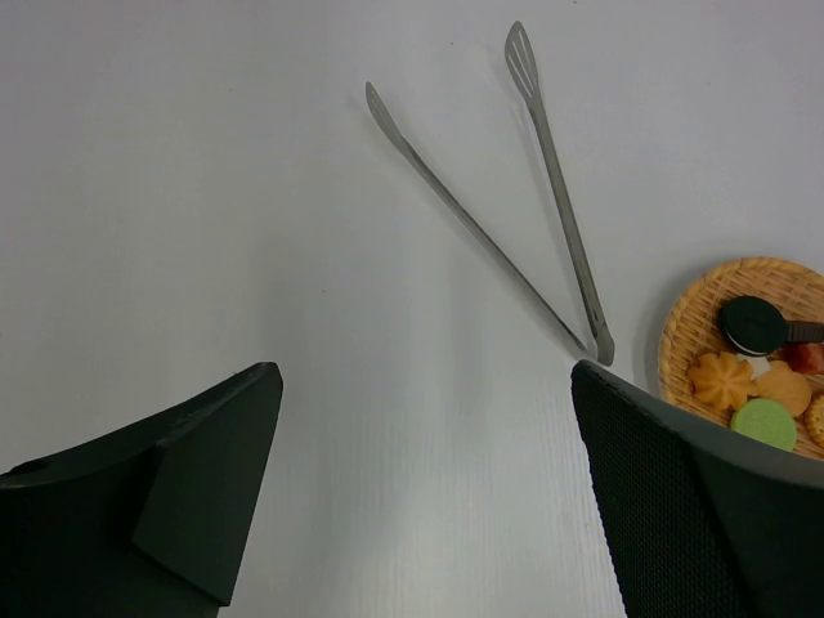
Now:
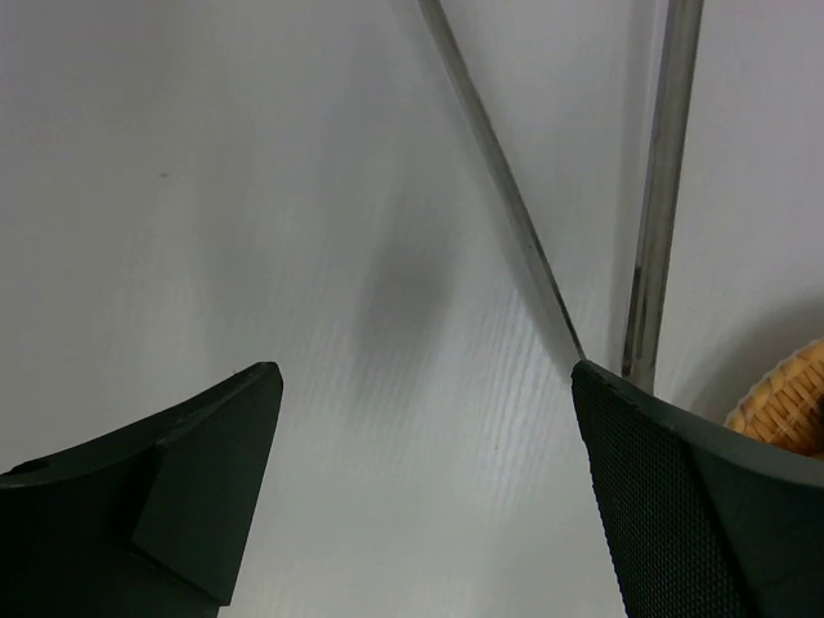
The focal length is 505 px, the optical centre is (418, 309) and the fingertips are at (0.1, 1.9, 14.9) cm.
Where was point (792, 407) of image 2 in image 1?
[698, 328]
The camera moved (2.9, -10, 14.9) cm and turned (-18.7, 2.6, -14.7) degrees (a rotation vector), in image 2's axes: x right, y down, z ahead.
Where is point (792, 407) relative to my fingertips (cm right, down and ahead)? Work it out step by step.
Same point in image 1: (698, 328)
Lens distortion: small
With the camera's turn undone = (698, 328) rotated by (18.7, -2.6, 14.7) degrees = (681, 232)
Disparity in y = 232 - 407 = -175 px
Pixels from centre = 232 - 309 = -77 px
Depth = (focal length * move down - pixels from centre * move ahead) / disparity = (505 * (-10) - (-77) * 14.9) / (-175) = (-5050 - (-1147.3)) / (-175) = -3902.7 / (-175) = 22.3 cm
Right of the camera: about 16.8 cm
Down from the camera: about 4.4 cm
From the fingertips = (right, down, depth) - fingertips = (16.8, 4.4, 22.3) - (0.1, 1.9, 14.9) = (16.7, 2.5, 7.4) cm
Between the fingers? no
